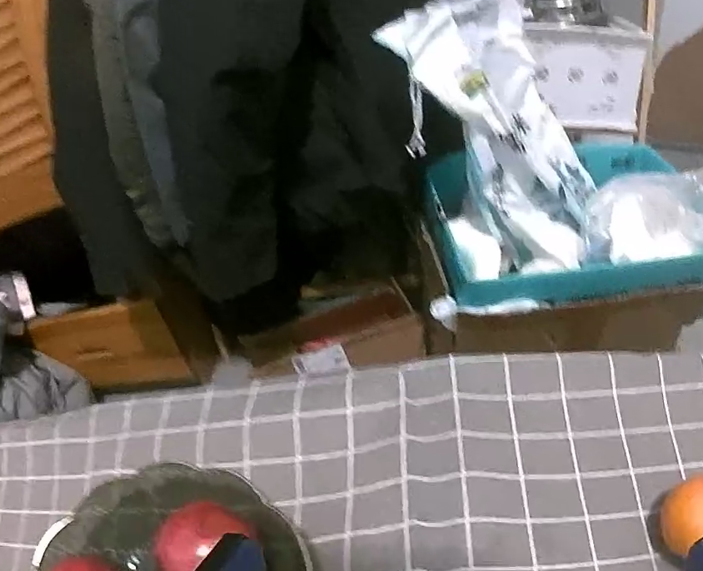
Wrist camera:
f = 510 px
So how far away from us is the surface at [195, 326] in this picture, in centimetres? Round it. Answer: It's about 90 cm away.
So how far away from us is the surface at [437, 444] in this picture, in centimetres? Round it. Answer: Its depth is about 32 cm.
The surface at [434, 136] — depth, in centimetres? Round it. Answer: Roughly 64 cm.
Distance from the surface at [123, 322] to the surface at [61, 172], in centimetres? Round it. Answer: Just about 32 cm.
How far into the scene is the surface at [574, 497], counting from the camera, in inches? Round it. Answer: I'd say 11 in.
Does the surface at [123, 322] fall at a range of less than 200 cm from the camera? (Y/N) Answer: Y
